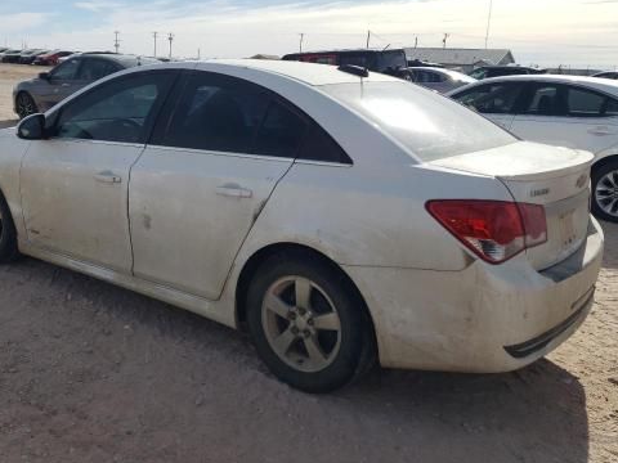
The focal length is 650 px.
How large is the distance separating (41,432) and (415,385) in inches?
73.3

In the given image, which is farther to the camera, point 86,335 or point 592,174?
point 592,174

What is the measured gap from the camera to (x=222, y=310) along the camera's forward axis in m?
3.50

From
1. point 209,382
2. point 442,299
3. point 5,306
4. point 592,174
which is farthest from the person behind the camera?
point 592,174

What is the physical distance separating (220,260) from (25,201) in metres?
1.79

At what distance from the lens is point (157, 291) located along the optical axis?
3765 mm

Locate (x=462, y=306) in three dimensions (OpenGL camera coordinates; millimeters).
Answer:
(651, -320, -2810)

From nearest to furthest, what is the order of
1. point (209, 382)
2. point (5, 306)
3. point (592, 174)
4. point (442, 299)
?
point (442, 299) < point (209, 382) < point (5, 306) < point (592, 174)

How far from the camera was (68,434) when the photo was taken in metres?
2.85

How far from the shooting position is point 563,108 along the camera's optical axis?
7.72m

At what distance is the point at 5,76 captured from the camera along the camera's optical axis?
33571 mm

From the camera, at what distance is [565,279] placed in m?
3.02

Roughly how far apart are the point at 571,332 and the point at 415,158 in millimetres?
1163

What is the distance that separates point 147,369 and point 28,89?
12.1 m

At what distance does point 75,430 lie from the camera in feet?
9.46

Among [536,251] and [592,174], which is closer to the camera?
[536,251]

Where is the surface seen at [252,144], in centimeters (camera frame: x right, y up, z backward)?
(-29, 45, -342)

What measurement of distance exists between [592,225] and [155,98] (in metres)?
2.61

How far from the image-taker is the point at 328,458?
2.82 m

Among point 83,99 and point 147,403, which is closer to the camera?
point 147,403

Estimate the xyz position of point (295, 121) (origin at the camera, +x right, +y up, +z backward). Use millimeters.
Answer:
(-70, 556, -3316)

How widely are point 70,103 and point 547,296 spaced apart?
3177 mm

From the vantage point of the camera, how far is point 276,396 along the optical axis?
326 centimetres
